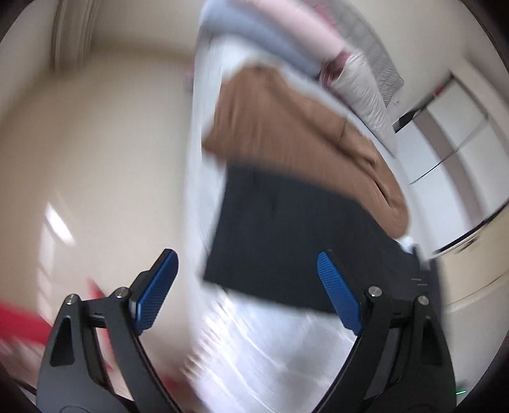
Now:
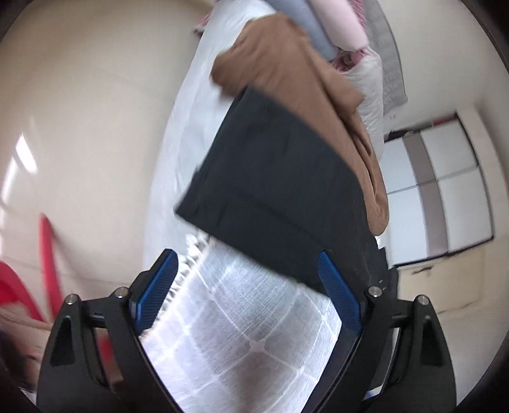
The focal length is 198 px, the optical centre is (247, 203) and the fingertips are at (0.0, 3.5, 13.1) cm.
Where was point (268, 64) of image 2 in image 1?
[247, 126]
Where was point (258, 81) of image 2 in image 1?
[242, 149]
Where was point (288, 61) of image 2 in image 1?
[264, 114]
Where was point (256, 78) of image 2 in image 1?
[239, 146]
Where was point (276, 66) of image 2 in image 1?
[255, 125]
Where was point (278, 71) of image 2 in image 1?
[258, 129]
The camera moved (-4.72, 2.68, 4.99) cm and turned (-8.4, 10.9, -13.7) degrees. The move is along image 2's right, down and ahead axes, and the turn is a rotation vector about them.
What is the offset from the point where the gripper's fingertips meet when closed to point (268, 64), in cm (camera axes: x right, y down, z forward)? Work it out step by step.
Same point in image 1: (247, 126)
Lens distortion: too large to triangulate
Estimated depth ≈ 17.5 cm
Right of the camera ≈ 2.3 cm
Down from the camera ≈ -15.1 cm
From the fingertips = (right, down, depth) − fingertips = (2.3, -15.1, 17.5) − (0.0, 3.5, 13.1) = (2.3, -18.6, 4.4) cm
Between the fingers? no
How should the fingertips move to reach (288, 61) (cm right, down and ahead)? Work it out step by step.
Same point in image 1: (264, 114)
Lens distortion: too large to triangulate
Estimated depth ≈ 18.6 cm
Right of the camera ≈ 4.8 cm
Down from the camera ≈ -16.8 cm
From the fingertips = (right, down, depth) − fingertips = (4.8, -16.8, 18.6) − (0.0, 3.5, 13.1) = (4.8, -20.3, 5.5) cm
Between the fingers? no
